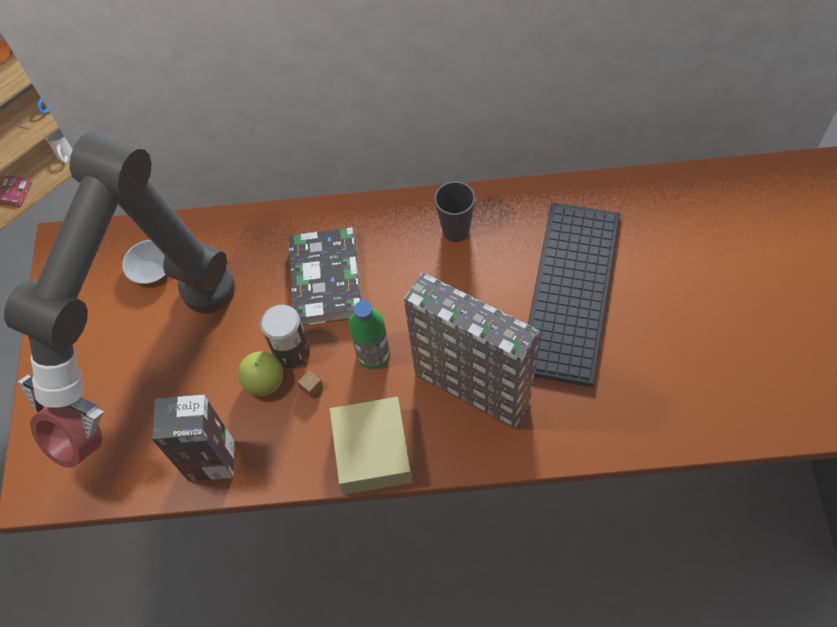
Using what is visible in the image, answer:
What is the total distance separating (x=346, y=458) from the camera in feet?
5.018

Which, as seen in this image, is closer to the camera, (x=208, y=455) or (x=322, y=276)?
(x=208, y=455)

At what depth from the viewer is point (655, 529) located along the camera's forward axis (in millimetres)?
2444

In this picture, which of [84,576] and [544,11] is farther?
[84,576]

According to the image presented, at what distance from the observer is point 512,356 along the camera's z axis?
1.360m

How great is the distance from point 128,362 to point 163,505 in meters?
0.281

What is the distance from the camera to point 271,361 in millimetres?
1614

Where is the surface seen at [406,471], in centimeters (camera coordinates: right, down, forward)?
(-1.9, 25.2, 151.3)

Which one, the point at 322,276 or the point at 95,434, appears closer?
the point at 95,434

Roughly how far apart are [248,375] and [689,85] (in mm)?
1172

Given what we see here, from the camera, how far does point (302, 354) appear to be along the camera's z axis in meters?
1.649

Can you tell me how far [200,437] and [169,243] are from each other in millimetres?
328

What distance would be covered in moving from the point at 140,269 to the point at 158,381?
0.238m

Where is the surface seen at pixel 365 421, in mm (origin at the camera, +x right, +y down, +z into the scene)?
(-87, 178, 1557)

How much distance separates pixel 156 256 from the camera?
5.896 feet

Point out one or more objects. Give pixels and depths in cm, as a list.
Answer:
- book (324, 275): 172.4 cm
- bottle (369, 336): 155.7 cm

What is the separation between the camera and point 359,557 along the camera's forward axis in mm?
2455

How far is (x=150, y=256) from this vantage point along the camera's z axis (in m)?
1.798
